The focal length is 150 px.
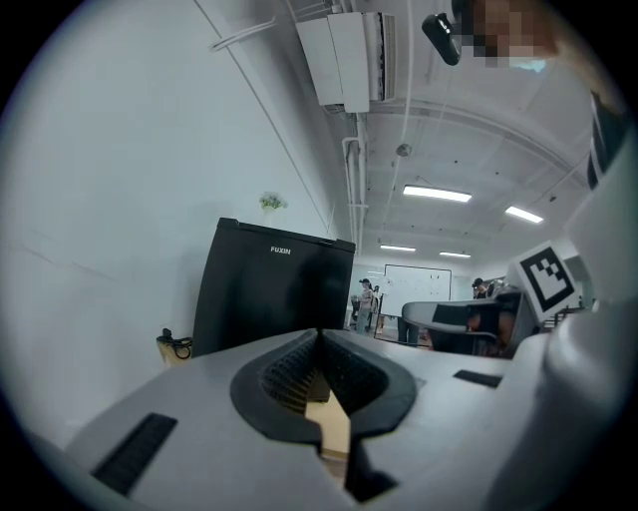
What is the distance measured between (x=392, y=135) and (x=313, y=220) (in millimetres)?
2009

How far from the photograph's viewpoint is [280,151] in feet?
3.381

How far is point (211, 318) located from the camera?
331 mm

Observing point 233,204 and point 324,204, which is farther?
point 324,204

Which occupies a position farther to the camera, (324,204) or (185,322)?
(324,204)

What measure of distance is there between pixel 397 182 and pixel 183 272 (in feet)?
12.385

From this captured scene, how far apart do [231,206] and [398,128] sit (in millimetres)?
2713

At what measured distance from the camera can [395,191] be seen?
3195 millimetres

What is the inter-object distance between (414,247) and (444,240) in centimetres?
109.0

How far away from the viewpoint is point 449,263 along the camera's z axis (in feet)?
15.296

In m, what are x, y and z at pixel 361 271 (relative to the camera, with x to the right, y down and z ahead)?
(1.662, 0.604, 5.584)

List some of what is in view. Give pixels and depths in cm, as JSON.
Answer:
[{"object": "fridge", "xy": [271, 289], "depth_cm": 36.6}]

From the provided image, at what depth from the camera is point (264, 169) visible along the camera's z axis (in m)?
0.906

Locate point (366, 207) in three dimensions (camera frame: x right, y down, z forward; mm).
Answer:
(957, -970, 2808)

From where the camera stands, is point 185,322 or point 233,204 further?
point 233,204

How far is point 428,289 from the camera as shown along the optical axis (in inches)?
88.49

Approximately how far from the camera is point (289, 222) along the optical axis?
53.04 inches

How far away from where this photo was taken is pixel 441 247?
4.493 meters
